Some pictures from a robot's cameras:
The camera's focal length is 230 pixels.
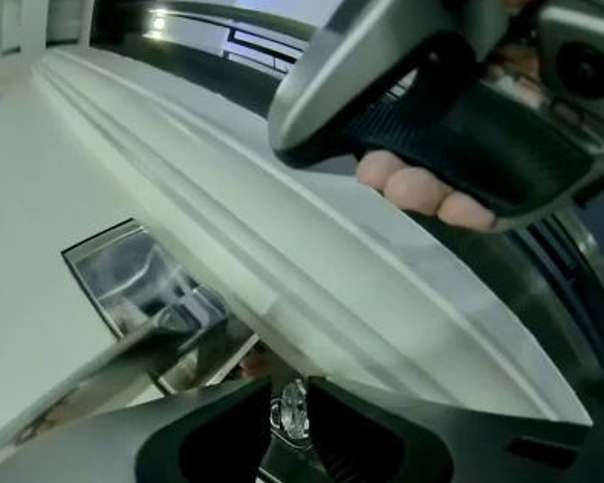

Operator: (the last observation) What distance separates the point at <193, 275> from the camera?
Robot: 15.7 cm.
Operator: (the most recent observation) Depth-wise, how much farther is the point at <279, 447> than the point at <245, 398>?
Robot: 2.6 cm.
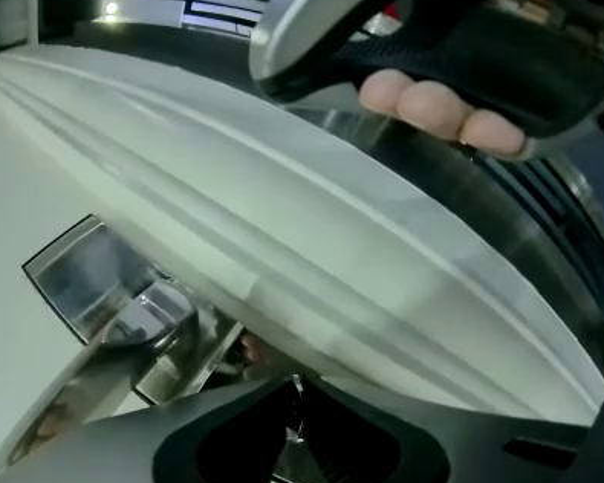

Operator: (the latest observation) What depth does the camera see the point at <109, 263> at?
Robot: 12.1 cm.
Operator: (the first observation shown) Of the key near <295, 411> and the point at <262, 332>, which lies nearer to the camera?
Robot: The key near <295, 411>.
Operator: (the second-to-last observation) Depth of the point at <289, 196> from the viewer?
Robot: 21.1 cm.
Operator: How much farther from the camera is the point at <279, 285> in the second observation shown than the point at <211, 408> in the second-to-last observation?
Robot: 7.5 cm.
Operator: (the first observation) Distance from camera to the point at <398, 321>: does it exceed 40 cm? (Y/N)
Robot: N.
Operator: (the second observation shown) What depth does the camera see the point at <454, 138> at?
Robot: 7.1 cm.
